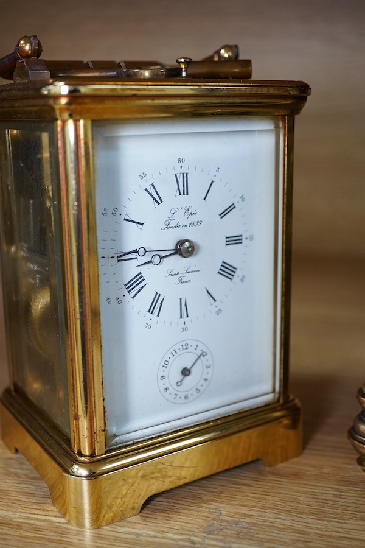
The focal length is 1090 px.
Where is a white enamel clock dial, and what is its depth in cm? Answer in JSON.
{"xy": [187, 270], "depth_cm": 36.9}
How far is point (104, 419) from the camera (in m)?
0.357
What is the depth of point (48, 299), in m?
0.364
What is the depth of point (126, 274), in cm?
35.4
